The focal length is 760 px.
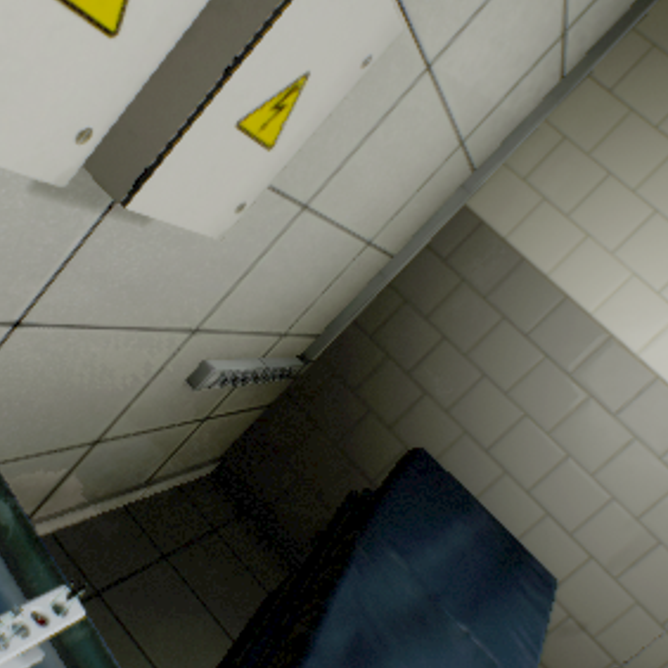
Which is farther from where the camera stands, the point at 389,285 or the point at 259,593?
the point at 389,285

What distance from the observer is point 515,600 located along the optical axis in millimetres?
2764

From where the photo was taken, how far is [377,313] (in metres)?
3.74

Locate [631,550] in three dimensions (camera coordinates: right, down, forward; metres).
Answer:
(1.25, 0.94, 3.45)

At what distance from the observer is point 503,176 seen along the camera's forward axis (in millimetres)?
3610

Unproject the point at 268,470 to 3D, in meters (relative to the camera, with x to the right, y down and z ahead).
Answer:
(-0.36, 0.70, 3.87)

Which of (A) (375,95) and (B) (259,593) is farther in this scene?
(B) (259,593)

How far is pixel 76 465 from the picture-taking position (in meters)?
2.34

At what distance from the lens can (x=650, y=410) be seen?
3440 mm

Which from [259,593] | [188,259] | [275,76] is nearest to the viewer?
[275,76]

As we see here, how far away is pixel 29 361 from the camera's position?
62.8 inches

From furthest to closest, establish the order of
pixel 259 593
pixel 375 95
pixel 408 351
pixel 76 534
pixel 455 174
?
pixel 408 351
pixel 259 593
pixel 455 174
pixel 76 534
pixel 375 95

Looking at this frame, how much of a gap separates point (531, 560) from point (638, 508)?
2.25 feet

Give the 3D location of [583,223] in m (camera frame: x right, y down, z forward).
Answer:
(1.07, -0.48, 3.52)

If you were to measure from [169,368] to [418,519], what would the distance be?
41.7 inches

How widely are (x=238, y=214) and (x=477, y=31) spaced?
1084mm

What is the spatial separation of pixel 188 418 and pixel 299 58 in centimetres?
194

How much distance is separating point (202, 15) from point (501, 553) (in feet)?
7.81

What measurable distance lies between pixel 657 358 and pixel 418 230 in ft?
3.77

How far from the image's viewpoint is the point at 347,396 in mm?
3774

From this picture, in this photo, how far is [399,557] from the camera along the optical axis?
2509 mm

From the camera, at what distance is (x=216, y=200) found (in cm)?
132
